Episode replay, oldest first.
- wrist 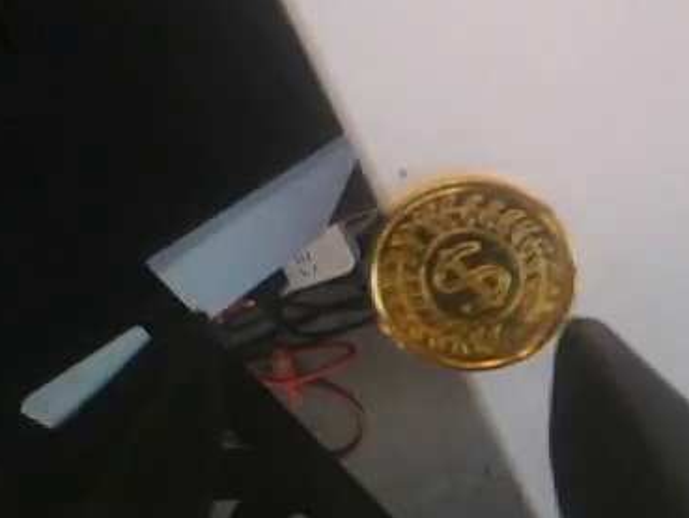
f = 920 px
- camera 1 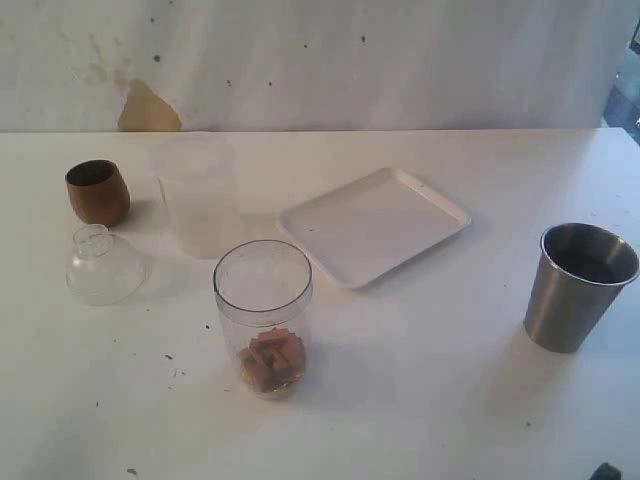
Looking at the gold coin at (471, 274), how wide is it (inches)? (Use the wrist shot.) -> 1.3
